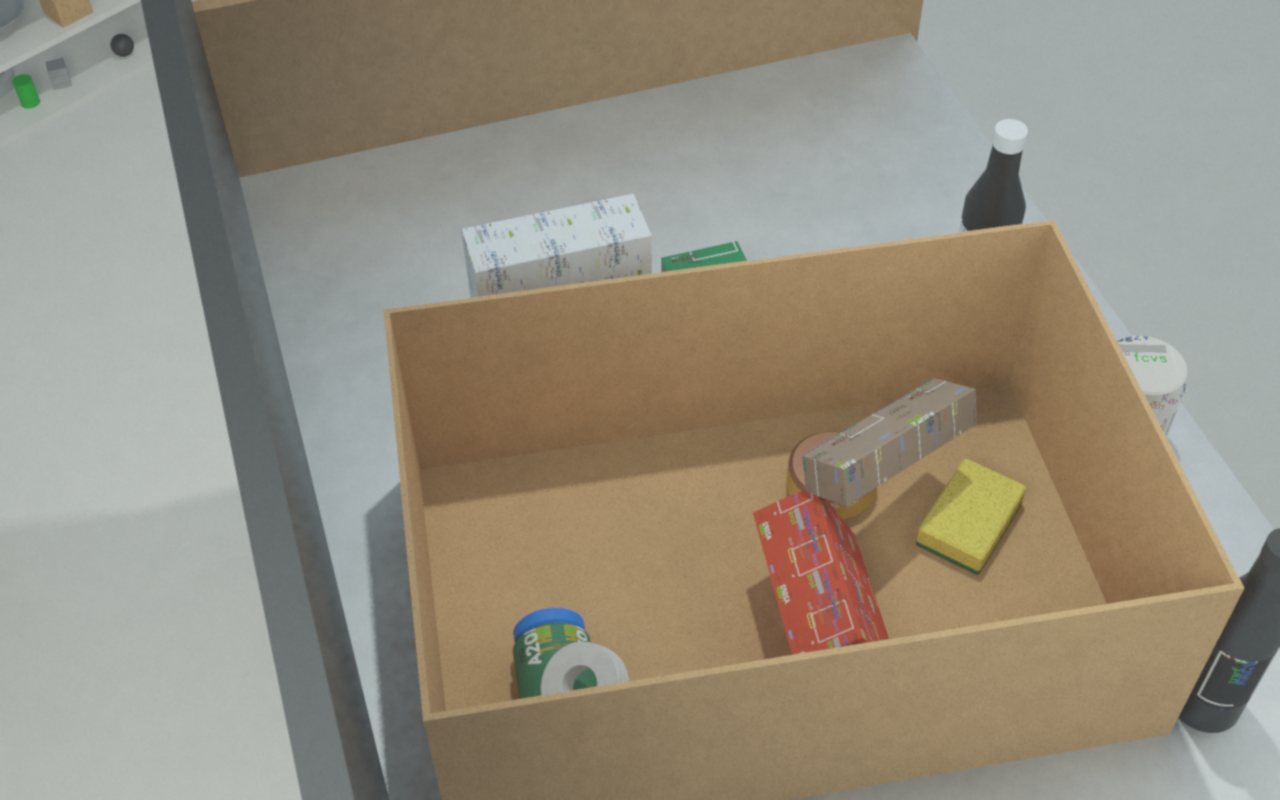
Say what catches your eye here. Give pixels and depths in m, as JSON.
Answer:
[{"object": "box", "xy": [818, 575], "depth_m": 1.282}]

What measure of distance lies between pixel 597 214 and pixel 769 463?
290 millimetres

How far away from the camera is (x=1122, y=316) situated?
2.46m

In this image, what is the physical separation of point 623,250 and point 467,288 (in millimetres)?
291

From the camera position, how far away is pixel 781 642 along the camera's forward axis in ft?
4.46

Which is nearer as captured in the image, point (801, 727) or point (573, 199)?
point (801, 727)

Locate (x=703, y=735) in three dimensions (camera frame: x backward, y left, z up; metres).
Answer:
(-1.157, -0.047, -0.250)

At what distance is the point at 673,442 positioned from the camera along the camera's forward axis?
1507mm

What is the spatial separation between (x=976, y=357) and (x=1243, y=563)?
30.8 centimetres

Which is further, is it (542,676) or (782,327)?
(782,327)

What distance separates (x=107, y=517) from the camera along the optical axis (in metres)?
2.23

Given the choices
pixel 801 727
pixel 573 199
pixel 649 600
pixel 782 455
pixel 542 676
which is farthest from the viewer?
pixel 573 199

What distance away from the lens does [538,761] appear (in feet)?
3.75

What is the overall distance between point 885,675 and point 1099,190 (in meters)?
1.73

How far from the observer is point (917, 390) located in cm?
139.5

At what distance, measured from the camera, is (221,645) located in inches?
82.16

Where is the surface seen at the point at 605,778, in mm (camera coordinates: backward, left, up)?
(-1181, 26, -288)

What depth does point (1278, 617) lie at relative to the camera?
1185mm
